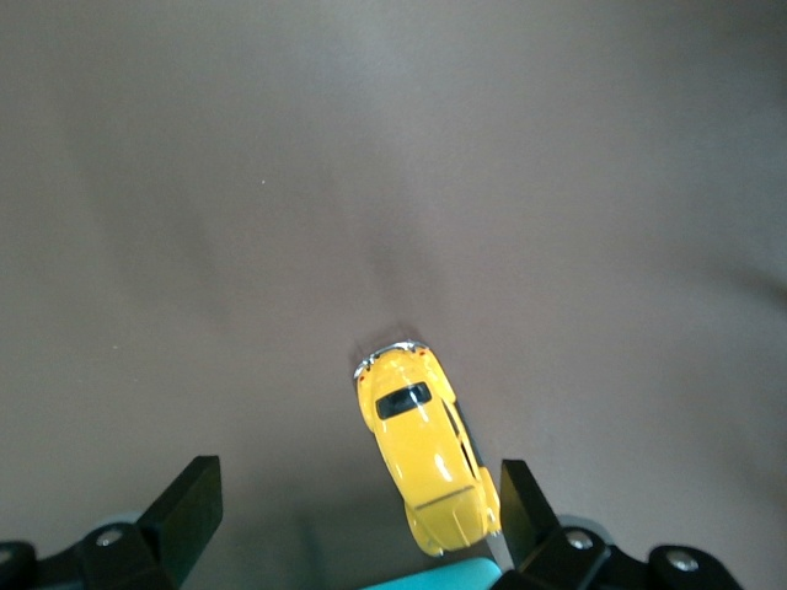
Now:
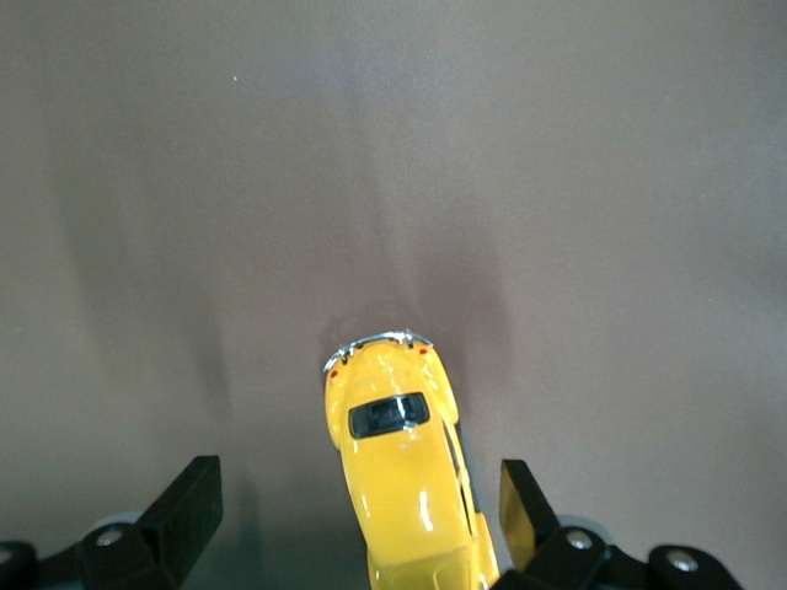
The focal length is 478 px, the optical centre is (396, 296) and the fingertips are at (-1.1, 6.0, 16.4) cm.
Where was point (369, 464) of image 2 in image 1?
[394, 436]
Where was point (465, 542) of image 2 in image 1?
[471, 483]
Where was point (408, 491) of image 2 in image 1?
[425, 452]
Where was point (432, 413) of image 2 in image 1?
[433, 395]
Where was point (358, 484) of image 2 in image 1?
[390, 454]
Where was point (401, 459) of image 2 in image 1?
[416, 430]
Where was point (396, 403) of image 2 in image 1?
[408, 392]
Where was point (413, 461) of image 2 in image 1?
[425, 430]
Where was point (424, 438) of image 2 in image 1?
[430, 412]
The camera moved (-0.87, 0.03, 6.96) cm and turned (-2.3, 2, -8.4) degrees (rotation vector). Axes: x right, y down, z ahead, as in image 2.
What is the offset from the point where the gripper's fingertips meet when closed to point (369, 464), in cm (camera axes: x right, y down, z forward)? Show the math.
Match in image 1: (394, 436)
Lens distortion: small
Corrected for the turn = (394, 436) rotated by (2.3, -2, 8.4) degrees = (359, 413)
Disparity in y = 413 - 464 = -51 px
Pixels from centre = 413 - 296 = 117 px
Depth = (focal length * move down - pixels from centre * move ahead) / disparity = (478 * 0.03 - 117 * 6.96) / (-51) = (14.34 - 814.32) / (-51) = -799.98 / (-51) = 15.7 cm
Right of the camera = (x - centre x) * depth / focal length = (369 - 396) * 15.7 / 478 = -0.9 cm
Down from the camera = (y - centre y) * depth / focal length = (464 - 296) * 15.7 / 478 = 5.5 cm
From the fingertips = (right, down, depth) - fingertips = (-0.9, 5.5, 15.7) - (-1.1, 6.0, 16.4) = (0.2, -0.5, -0.7) cm
Is that point where the fingertips would close? yes
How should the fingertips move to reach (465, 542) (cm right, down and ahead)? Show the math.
Match in image 1: (471, 483)
Lens distortion: small
Corrected for the turn = (471, 483) rotated by (2.3, -2, 8.4) degrees = (427, 468)
Disparity in y = 468 - 542 = -74 px
Pixels from centre = 468 - 296 = 172 px
Depth = (focal length * move down - pixels from centre * move ahead) / disparity = (478 * 0.03 - 172 * 6.96) / (-74) = (14.34 - 1197.12) / (-74) = -1182.78 / (-74) = 16.0 cm
Right of the camera = (x - centre x) * depth / focal length = (465 - 396) * 16.0 / 478 = 2.3 cm
Down from the camera = (y - centre y) * depth / focal length = (542 - 296) * 16.0 / 478 = 8.2 cm
From the fingertips = (right, down, depth) - fingertips = (2.3, 8.2, 16.0) - (-1.1, 6.0, 16.4) = (3.4, 2.2, -0.4) cm
Is that point where the fingertips would close? no
